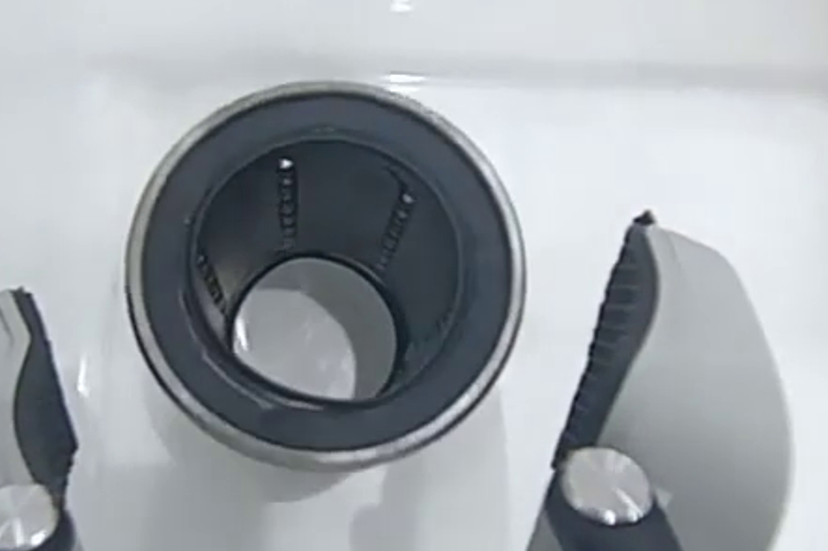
Measure the width of the black bearing from the image. (Unit: cm) Just the number. 5.1
Can you tell how far the black bearing is from the camera, in cm? Just the number. 11.1
